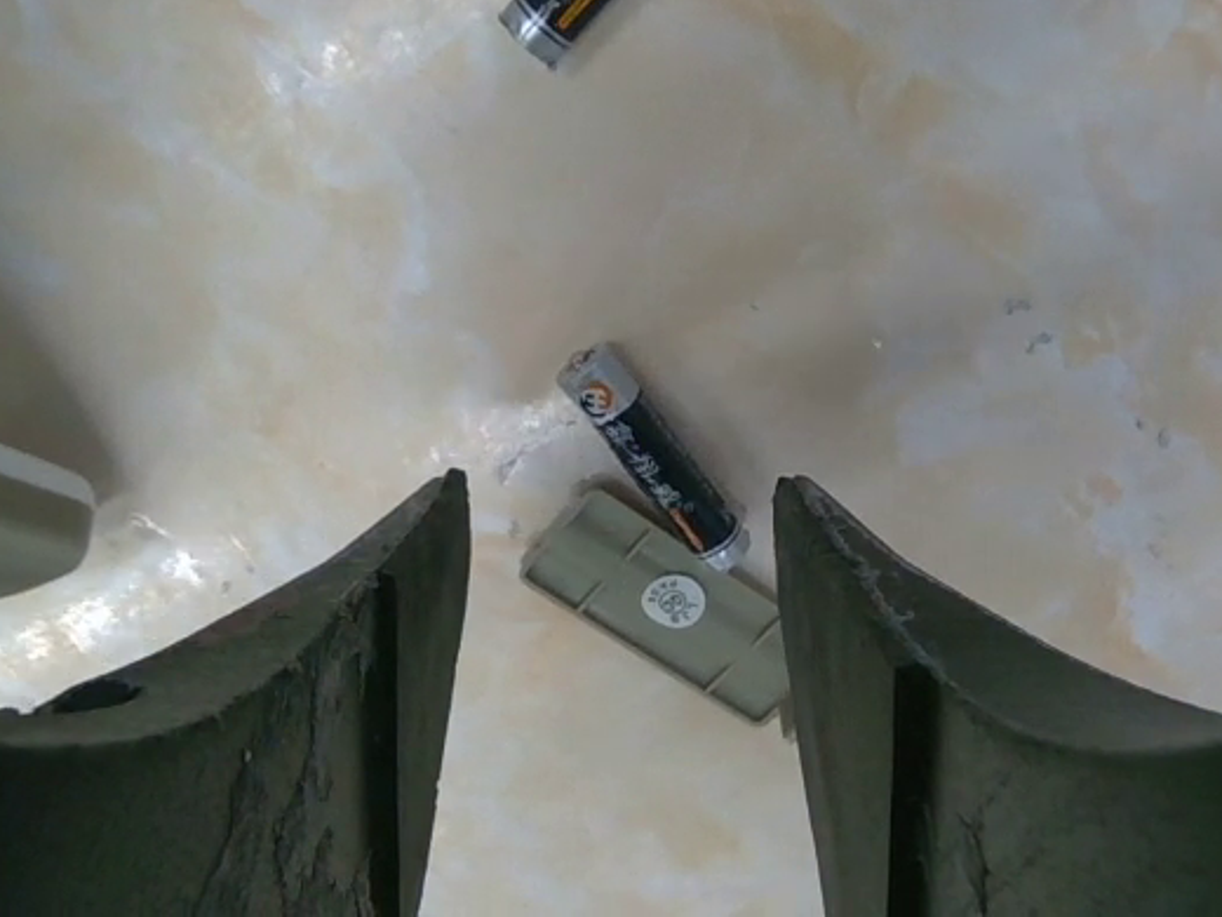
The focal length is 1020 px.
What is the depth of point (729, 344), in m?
0.16
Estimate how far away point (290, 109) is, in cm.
14.8
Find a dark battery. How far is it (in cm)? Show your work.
Pixel: (593, 377)
Edge pixels: (576, 355), (737, 563)
Size in pixels = sqrt((737 - 576)**2 + (563 - 355)**2) = 263 px
Physical size ~ 4.5 cm
Depth = focal length * physical size / size in pixels = 1020 * 4.5 / 263 = 17.5 cm
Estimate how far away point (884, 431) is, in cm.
16.6
